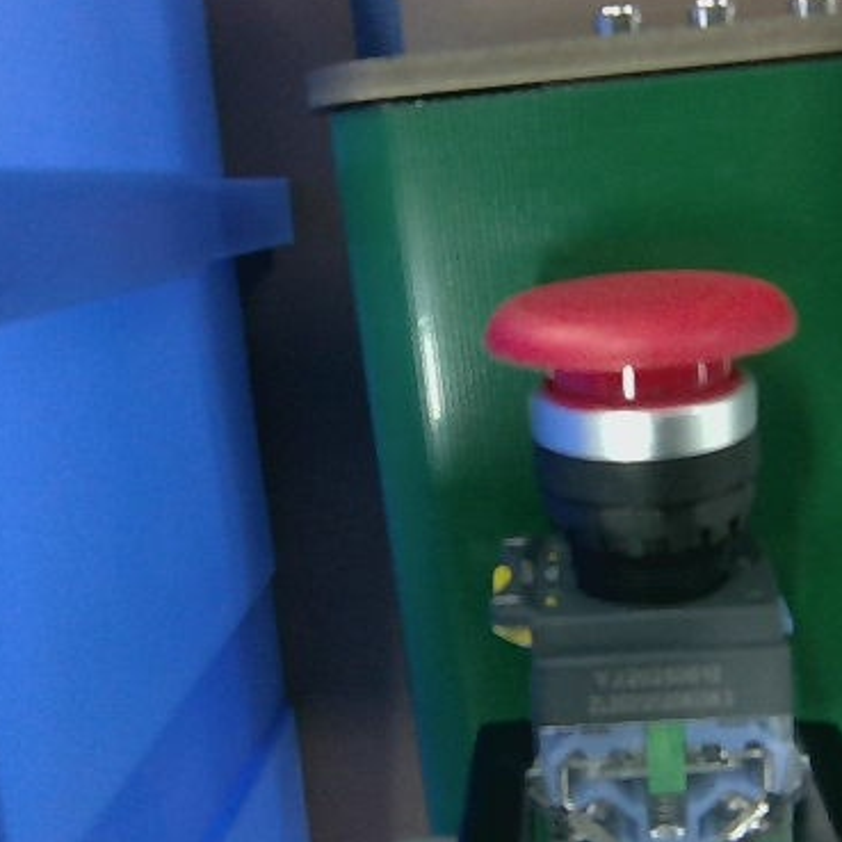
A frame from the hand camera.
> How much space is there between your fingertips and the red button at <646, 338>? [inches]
Approx. 2.9 in.
